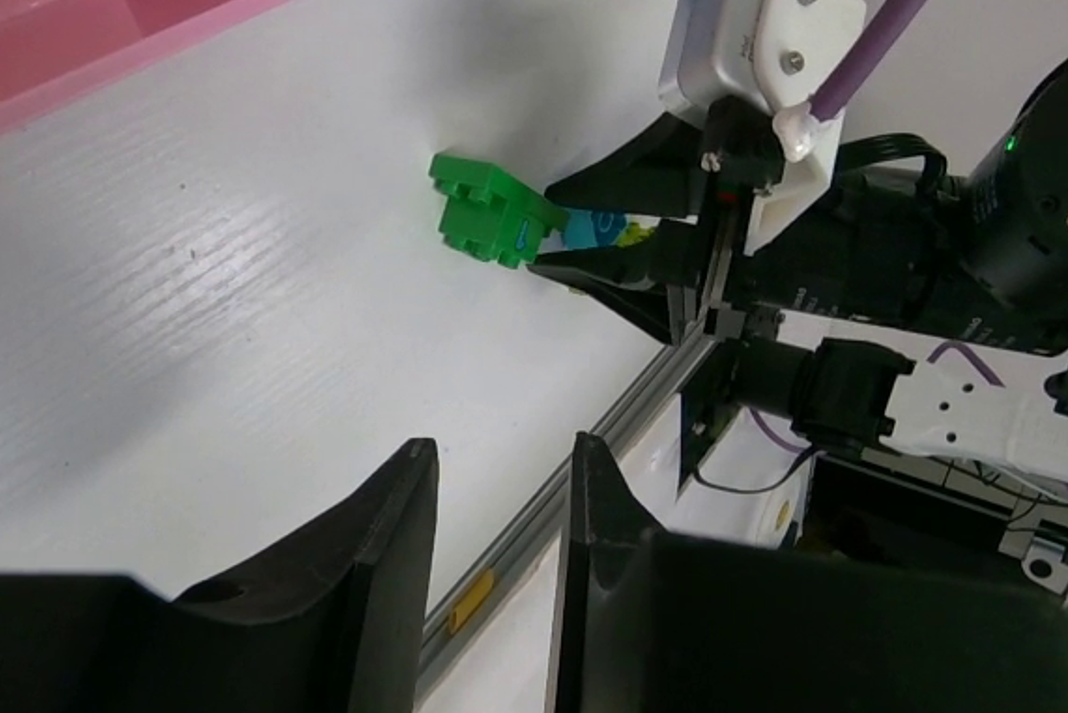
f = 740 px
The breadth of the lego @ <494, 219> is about 51 mm.
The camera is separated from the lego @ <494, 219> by 299 mm.
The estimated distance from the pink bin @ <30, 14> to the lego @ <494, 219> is 168 mm.
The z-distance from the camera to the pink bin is 176 mm.
